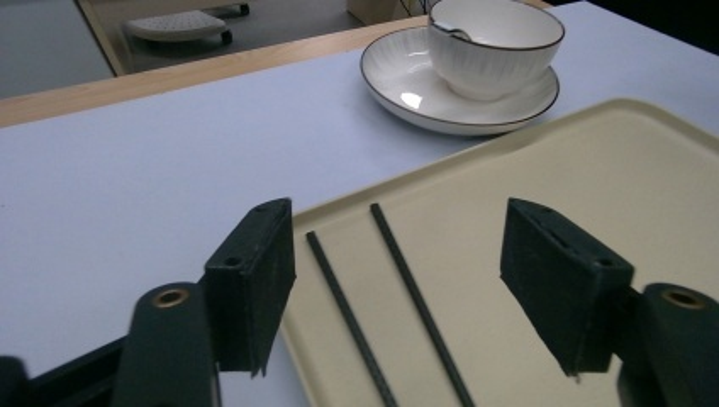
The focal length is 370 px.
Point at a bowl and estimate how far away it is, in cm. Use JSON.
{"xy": [490, 26], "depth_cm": 35.6}
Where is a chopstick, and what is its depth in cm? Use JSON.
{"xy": [443, 351], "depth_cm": 19.1}
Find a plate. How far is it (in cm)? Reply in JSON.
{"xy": [407, 89], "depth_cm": 35.7}
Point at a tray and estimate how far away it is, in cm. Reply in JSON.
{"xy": [614, 165], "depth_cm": 29.6}
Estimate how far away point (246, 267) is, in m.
0.07
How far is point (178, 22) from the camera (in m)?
1.58
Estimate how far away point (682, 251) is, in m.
0.24
